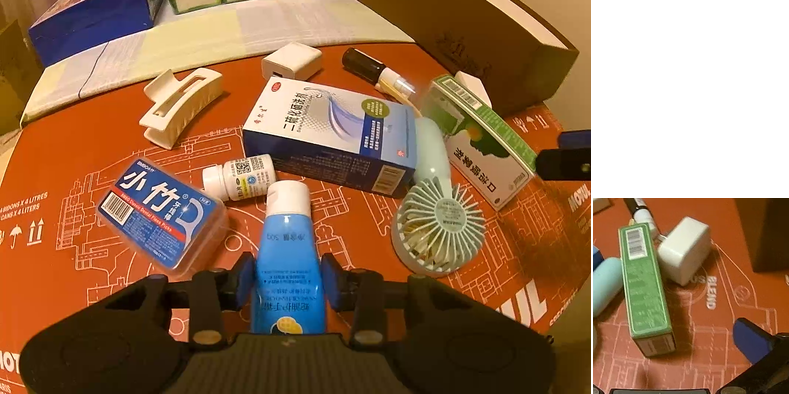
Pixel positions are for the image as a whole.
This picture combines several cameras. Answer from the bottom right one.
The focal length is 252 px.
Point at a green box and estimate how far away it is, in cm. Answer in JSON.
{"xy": [645, 285], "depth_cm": 19.8}
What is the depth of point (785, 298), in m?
0.228
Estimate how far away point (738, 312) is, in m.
0.229
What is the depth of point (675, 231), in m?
0.240
